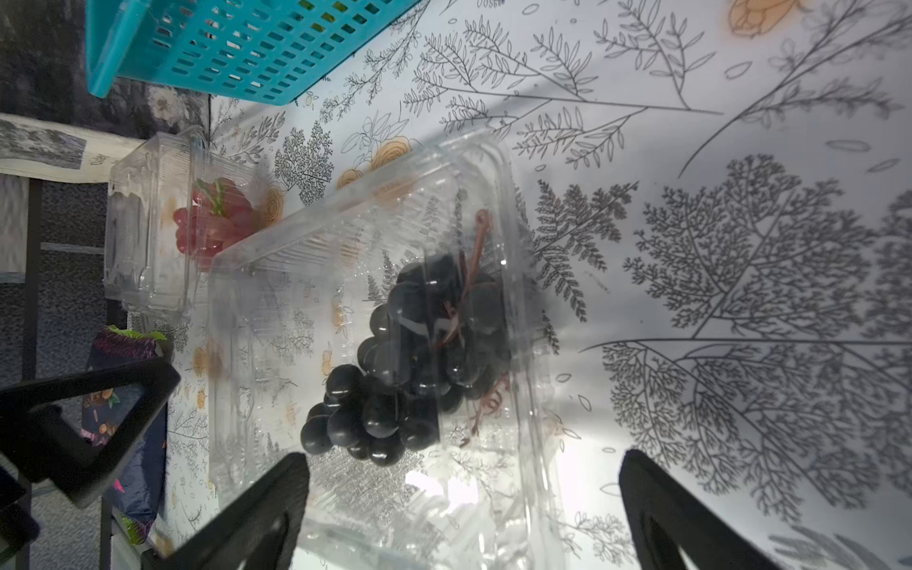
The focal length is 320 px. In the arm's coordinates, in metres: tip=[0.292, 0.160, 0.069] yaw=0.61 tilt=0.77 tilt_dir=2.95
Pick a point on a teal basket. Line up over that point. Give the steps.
Teal basket: at (251, 50)
Where the gripper would land: (535, 415)
Gap right in the picture ≈ -0.161 m
Gap up in the picture ≈ 0.193 m
Picture right, in the arm's axes = (cos(yaw), sin(yaw)) = (cos(0.61), sin(0.61)) = (0.820, 0.573)
Picture up, in the arm's axes = (-sin(yaw), cos(yaw)) = (-0.573, 0.820)
Move = gap right · picture right + gap up · picture up = -0.161 · (0.820, 0.573) + 0.193 · (-0.573, 0.820) = (-0.243, 0.066) m
New position = tip + move = (0.292, 0.160) + (-0.243, 0.066) = (0.049, 0.226) m
Length of the move = √((-0.243)² + 0.066²) = 0.252 m
Lined up before moving (within 0.02 m)? 0.252 ≥ 0.02, so no
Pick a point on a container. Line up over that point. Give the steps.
Container: at (454, 507)
Where the gripper would land: (535, 415)
Gap right in the picture ≈ -0.045 m
Gap up in the picture ≈ -0.053 m
Picture right, in the arm's axes = (cos(yaw), sin(yaw)) = (cos(0.61), sin(0.61)) = (0.820, 0.573)
Picture up, in the arm's axes = (-sin(yaw), cos(yaw)) = (-0.573, 0.820)
Move = gap right · picture right + gap up · picture up = -0.045 · (0.820, 0.573) + (-0.053) · (-0.573, 0.820) = (-0.007, -0.069) m
New position = tip + move = (0.292, 0.160) + (-0.007, -0.069) = (0.285, 0.091) m
Length of the move = √((-0.007)² + (-0.069)²) = 0.069 m
Lined up before moving (within 0.02 m)? 0.069 ≥ 0.02, so no
